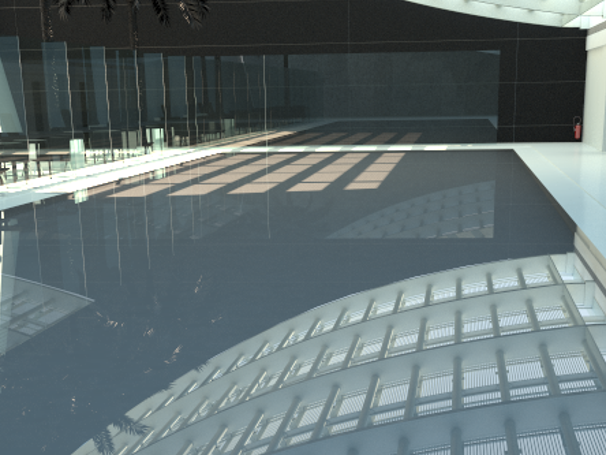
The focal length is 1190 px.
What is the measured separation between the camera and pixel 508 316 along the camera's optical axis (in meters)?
9.43

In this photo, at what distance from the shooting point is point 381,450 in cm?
582

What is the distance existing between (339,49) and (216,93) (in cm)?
407

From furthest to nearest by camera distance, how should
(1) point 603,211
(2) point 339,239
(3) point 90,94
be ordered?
1. (3) point 90,94
2. (1) point 603,211
3. (2) point 339,239

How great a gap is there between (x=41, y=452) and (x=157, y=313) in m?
3.98

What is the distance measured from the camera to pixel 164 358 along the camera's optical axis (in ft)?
26.5

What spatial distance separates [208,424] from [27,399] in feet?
4.18

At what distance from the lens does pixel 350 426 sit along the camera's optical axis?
20.5ft

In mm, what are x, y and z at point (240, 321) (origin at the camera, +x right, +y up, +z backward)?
(-483, -717, -9405)

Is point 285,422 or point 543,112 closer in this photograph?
point 285,422

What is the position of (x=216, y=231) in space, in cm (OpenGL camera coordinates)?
(-111, -7, -1584)

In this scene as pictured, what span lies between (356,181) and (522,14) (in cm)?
1574

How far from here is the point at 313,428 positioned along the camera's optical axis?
6.25 m

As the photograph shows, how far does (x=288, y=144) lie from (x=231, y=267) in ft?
86.6

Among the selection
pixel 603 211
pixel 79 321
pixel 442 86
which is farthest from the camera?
pixel 442 86

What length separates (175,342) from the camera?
8634 millimetres

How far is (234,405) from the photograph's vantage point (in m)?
6.78

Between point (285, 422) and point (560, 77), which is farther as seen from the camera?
point (560, 77)

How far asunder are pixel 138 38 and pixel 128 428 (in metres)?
34.9

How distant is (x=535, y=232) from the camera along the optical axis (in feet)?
49.4

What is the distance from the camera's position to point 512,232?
15.1m

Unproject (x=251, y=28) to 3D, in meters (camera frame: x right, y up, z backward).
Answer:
(-1.58, 5.93, -39.84)
